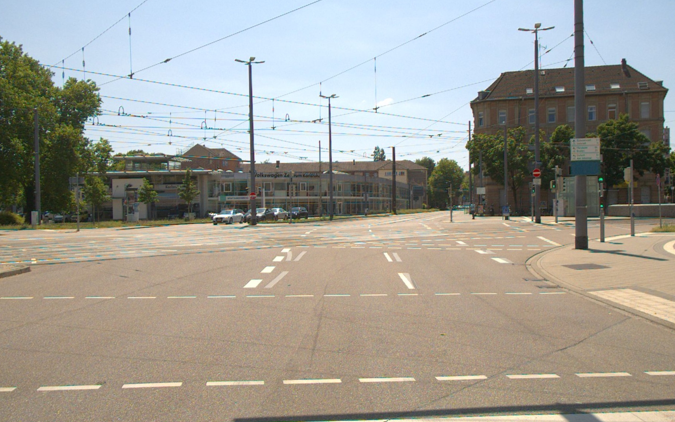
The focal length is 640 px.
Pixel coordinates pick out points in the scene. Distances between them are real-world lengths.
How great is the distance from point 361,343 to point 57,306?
18.1 feet

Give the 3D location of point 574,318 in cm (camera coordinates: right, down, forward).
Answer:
(348, 151, 935)

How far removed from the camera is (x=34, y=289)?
12265 mm

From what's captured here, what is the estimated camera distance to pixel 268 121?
98.6 ft

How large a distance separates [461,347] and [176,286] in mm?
7418

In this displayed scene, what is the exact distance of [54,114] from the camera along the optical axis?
68.0 m

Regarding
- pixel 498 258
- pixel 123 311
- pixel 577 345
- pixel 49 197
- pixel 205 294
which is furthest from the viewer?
pixel 49 197

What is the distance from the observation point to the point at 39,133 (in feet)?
217

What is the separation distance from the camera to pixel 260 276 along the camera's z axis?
587 inches

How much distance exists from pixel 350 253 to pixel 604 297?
34.7ft

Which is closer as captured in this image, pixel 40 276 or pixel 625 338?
pixel 625 338

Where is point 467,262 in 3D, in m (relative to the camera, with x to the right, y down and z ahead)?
(3.72, 1.41, 18.19)

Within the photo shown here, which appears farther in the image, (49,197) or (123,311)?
(49,197)

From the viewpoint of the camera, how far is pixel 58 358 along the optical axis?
259 inches

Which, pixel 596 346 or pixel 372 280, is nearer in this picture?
pixel 596 346

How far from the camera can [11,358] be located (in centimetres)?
656

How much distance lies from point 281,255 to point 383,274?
5.94 m

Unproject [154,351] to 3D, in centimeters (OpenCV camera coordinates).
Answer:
(-199, 145, 689)

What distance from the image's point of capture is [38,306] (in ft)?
33.5

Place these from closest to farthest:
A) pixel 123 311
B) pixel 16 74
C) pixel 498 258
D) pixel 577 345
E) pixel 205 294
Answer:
pixel 577 345, pixel 123 311, pixel 205 294, pixel 498 258, pixel 16 74

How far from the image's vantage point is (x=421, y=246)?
24.3 m

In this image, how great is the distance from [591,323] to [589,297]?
292 cm

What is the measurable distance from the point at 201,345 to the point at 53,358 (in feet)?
4.99
